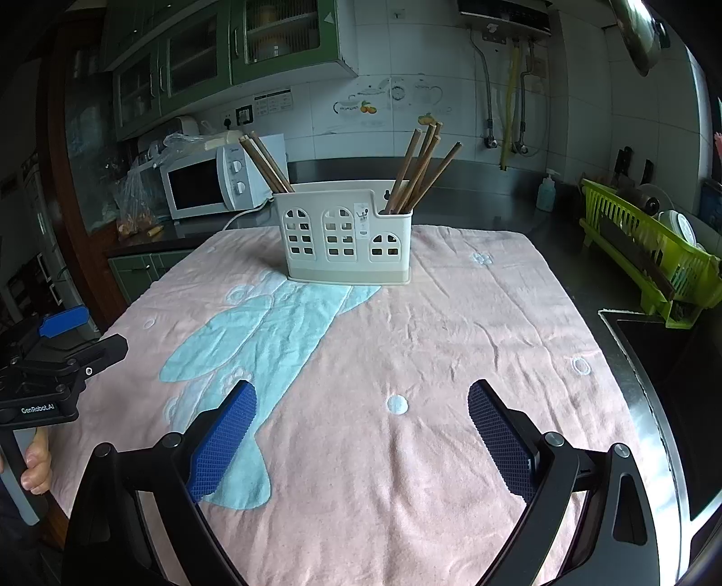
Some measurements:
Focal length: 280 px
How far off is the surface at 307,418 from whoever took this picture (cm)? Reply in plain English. It's roughly 23.8 centimetres from the lens.
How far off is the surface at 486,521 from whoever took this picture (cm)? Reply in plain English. It's roughly 14.7 centimetres from the lens.
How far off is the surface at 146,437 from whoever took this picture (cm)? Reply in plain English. It's roughly 20.6 centimetres from the lens.
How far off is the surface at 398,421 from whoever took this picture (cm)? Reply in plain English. It's roughly 23.2 centimetres from the lens.
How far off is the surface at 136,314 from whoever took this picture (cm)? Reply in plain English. It's roughly 38.5 centimetres from the lens.
